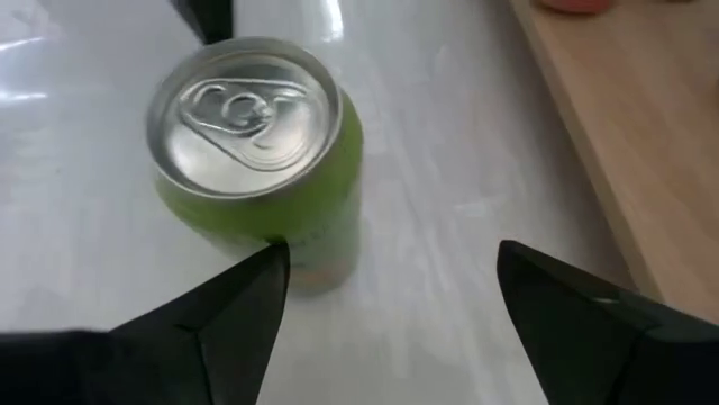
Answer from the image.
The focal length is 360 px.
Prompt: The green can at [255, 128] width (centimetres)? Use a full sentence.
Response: The span of the green can at [255, 128] from edge to edge is 5.8 cm.

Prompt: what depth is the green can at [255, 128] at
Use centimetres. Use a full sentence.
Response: Along the camera's viewing axis, the green can at [255, 128] is 10.3 cm out.

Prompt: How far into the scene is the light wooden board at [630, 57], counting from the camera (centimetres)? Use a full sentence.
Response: The light wooden board at [630, 57] sits 21.4 cm from the camera.

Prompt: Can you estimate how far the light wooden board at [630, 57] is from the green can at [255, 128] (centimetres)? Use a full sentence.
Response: The real-world distance between the green can at [255, 128] and the light wooden board at [630, 57] is approximately 23.1 cm.

